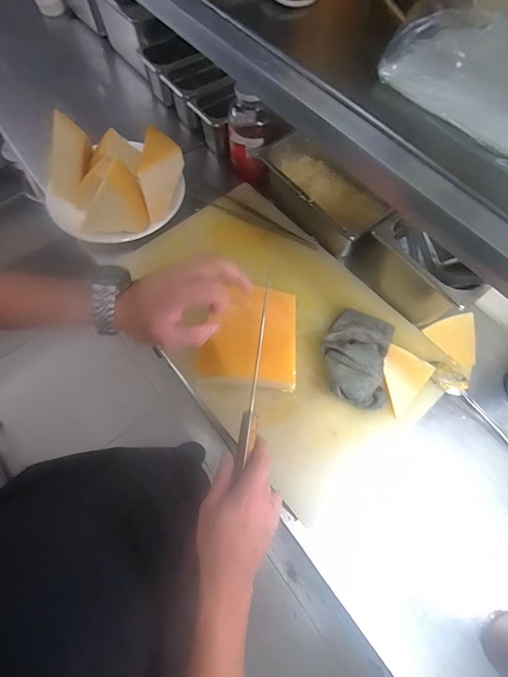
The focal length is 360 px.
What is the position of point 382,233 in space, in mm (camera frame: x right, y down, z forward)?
(202, -166, 566)

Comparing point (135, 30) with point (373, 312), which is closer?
point (373, 312)

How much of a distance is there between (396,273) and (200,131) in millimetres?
575

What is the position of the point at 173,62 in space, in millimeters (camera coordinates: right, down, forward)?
(-181, -619, 805)

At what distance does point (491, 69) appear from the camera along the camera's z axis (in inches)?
9.97

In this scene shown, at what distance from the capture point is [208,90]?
0.777 metres

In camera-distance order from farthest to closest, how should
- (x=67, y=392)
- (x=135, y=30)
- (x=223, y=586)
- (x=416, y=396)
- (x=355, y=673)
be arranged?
1. (x=67, y=392)
2. (x=355, y=673)
3. (x=135, y=30)
4. (x=416, y=396)
5. (x=223, y=586)

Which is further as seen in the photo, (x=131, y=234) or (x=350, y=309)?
(x=131, y=234)

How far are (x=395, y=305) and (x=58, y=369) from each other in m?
1.422

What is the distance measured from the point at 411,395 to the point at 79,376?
1.382 metres

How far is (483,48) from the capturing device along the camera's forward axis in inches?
9.88

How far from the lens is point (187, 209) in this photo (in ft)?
2.430

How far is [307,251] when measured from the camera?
0.675 metres

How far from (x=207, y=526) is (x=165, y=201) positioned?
587 mm

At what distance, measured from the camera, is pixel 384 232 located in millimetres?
565

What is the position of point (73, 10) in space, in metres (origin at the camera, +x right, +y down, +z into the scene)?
(-0.536, -0.978, 1.068)

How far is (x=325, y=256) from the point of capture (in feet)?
2.207

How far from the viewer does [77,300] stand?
1.243 feet

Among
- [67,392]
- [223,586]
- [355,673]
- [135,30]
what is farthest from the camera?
[67,392]

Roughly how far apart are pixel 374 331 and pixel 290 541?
102.9cm

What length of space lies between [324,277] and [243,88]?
0.364 meters

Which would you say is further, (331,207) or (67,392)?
(67,392)

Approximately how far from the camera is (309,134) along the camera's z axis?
2.295ft
